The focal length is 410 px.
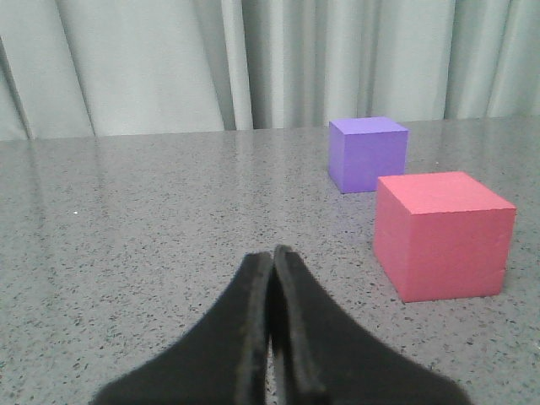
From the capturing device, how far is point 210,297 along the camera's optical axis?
0.259 m

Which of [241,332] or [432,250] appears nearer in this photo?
[241,332]

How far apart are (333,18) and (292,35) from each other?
0.212 ft

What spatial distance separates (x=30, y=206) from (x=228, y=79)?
34.7cm

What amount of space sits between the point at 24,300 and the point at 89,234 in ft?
0.280

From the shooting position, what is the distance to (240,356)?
66 millimetres

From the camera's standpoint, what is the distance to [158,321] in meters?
0.240

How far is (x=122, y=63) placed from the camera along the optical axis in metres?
0.609

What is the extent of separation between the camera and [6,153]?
0.569 m

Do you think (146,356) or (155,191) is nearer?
(146,356)

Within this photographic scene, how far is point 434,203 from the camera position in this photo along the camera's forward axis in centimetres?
23.8

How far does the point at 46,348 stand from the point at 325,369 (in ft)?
0.702

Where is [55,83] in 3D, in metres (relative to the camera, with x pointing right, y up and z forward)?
(-0.310, 0.144, 0.601)

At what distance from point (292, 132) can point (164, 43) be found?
0.225 m

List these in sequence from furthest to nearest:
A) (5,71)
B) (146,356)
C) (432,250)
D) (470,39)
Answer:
(470,39), (5,71), (432,250), (146,356)

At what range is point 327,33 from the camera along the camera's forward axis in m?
0.627

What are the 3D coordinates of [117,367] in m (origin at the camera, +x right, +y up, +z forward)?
(-0.077, -0.092, 0.209)

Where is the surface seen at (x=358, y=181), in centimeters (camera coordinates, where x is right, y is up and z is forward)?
(8.5, 0.2, 40.1)

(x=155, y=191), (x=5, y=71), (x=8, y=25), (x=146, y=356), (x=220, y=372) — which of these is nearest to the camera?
(x=220, y=372)

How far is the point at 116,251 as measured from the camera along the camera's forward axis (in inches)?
12.43

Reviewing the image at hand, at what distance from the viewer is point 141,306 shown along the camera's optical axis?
0.254 meters

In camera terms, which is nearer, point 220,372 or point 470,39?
point 220,372

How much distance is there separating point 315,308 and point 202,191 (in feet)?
1.133
